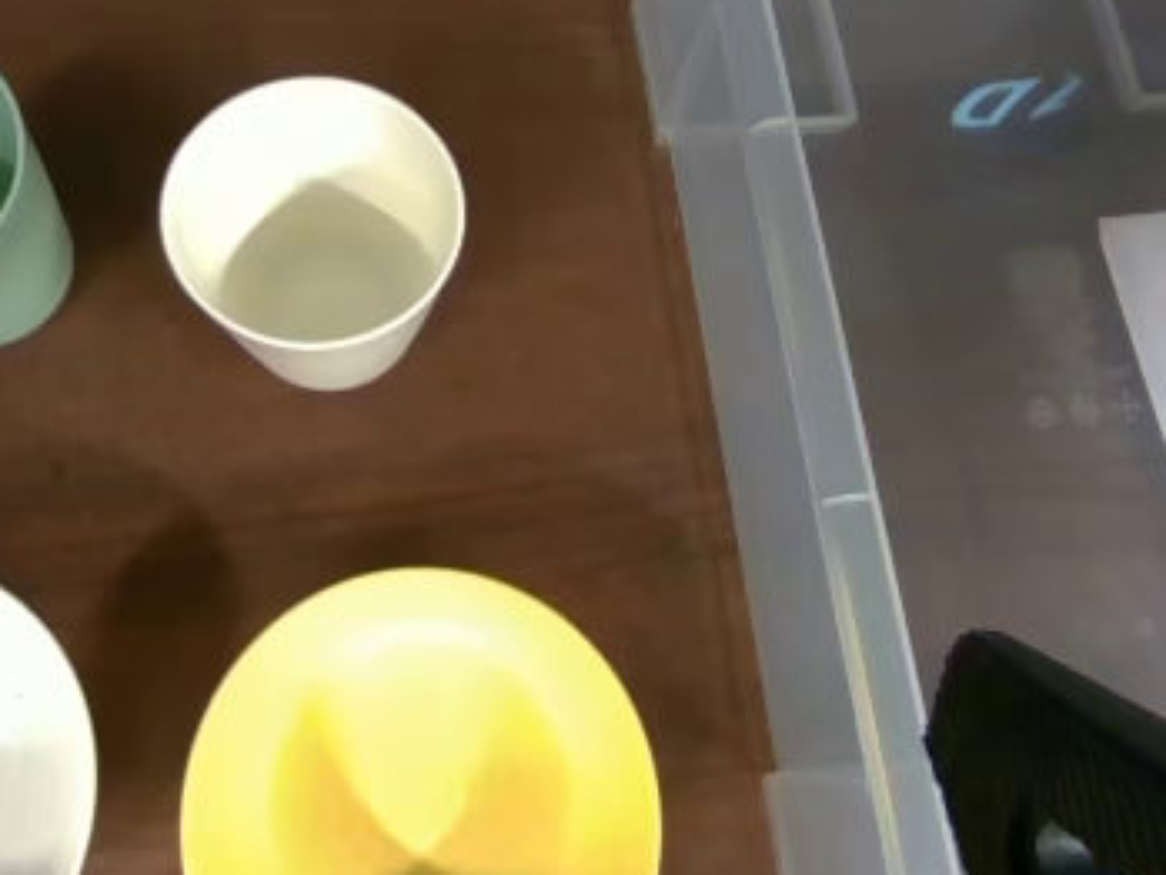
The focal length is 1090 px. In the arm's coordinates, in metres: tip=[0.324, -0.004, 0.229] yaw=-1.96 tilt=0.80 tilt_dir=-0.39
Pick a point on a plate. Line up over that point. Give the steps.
Plate: pixel (419, 766)
Where the gripper would land: (419, 700)
Offset right in the image ≈ 0.000 m
Offset up in the image ≈ -0.018 m
Image right, in the arm's axes = (cos(yaw), sin(yaw)) = (cos(-1.96), sin(-1.96)) = (-0.379, -0.925)
Image up, in the arm's axes = (-sin(yaw), cos(yaw)) = (0.925, -0.379)
Move = offset right × image right + offset up × image up = 0.000 × (-0.379, -0.925) + (-0.018) × (0.925, -0.379) = (-0.017, 0.007) m
Goal = tip + move = (0.324, -0.004) + (-0.017, 0.007) = (0.307, 0.003) m
Distance to move = √((-0.017)² + 0.007²) = 0.018 m
Lined up before the move (within 0.02 m)? 0.018 < 0.02, so yes
